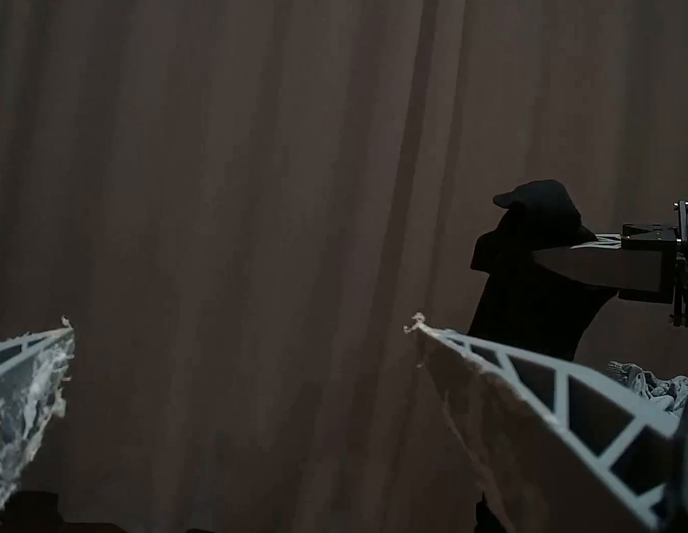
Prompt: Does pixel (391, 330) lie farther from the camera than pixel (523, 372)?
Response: Yes

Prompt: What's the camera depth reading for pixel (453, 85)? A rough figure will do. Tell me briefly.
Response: It's about 1079 mm away.

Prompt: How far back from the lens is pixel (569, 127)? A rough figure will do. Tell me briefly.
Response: I'd estimate 1130 mm.

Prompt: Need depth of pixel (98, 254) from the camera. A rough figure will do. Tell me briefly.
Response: Roughly 1122 mm.

